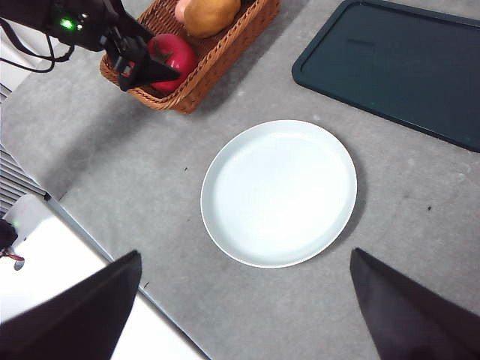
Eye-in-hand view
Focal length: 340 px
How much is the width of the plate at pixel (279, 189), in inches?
7.3 inches

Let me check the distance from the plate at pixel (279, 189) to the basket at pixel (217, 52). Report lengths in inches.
8.1 inches

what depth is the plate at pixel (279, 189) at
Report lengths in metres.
0.405 metres

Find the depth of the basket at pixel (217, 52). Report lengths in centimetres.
45.6 centimetres

